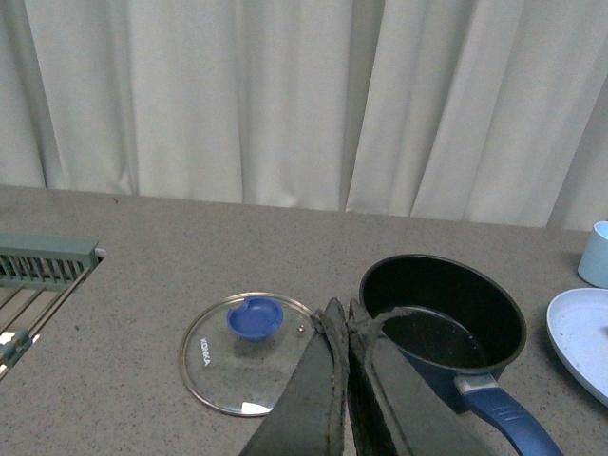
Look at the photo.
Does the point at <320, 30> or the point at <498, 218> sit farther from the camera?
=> The point at <498, 218>
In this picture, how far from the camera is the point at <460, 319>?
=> 0.469 m
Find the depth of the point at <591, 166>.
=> 0.675 m
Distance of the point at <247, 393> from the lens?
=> 0.377 m
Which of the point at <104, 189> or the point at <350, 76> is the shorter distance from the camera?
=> The point at <350, 76>
